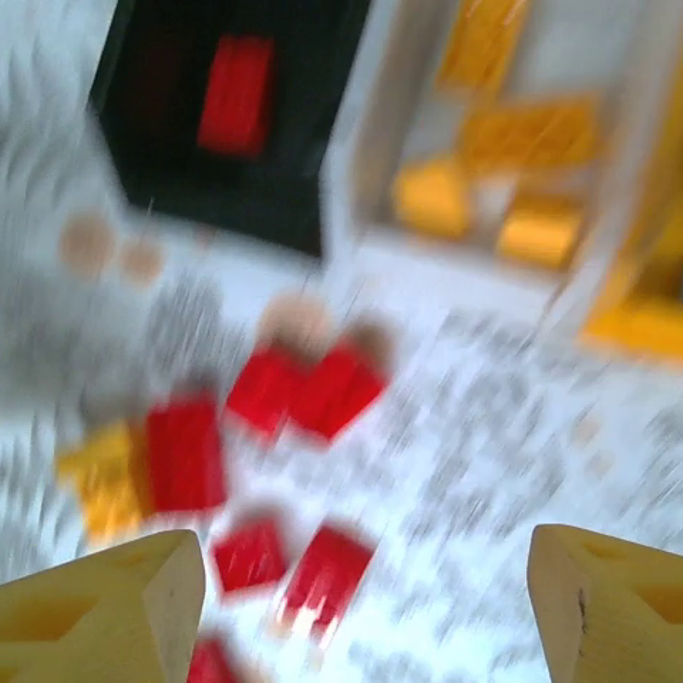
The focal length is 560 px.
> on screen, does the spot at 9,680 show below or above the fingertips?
Below
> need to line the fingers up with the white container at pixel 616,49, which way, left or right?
Right
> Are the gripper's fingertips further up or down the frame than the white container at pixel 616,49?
Down
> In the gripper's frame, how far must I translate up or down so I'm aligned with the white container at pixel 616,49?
Up 3.5 in
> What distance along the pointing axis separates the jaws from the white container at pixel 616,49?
9.6 in
